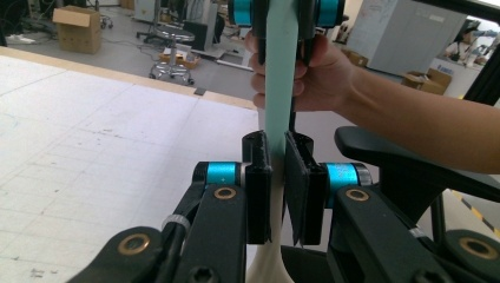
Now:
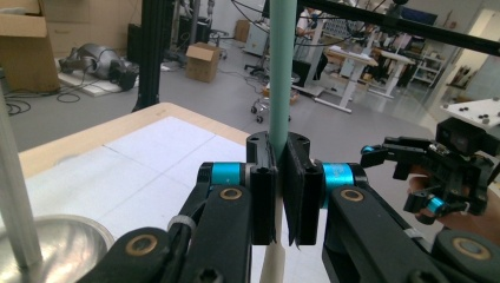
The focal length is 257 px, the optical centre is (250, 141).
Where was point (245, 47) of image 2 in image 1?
[134, 15]
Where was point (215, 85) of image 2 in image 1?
[102, 56]
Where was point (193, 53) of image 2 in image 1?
[63, 18]
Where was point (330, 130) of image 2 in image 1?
[236, 88]
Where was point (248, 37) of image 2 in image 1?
[135, 2]
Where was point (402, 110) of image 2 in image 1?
hidden
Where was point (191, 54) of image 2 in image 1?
[60, 20]
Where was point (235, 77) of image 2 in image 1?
[126, 46]
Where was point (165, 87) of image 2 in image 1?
hidden
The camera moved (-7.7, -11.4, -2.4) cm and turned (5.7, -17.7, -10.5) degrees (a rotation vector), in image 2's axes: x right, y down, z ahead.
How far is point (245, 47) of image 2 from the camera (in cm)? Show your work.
Same point in image 1: (134, 15)
Lens distortion: small
Without the rotation = (134, 15) rotated by (-5.7, 17.7, 10.5) degrees = (242, 43)
Shift in y = 43 - 47 = -4 px, too small to triangulate
Estimated depth ~ 532.6 cm
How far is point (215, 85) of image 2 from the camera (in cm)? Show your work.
Same point in image 1: (102, 56)
Lens distortion: small
Without the rotation = (102, 56) rotated by (-5.7, 17.7, 10.5) degrees = (209, 76)
Shift in y = 76 - 85 = -9 px, too small to triangulate
Estimated depth ~ 304.3 cm
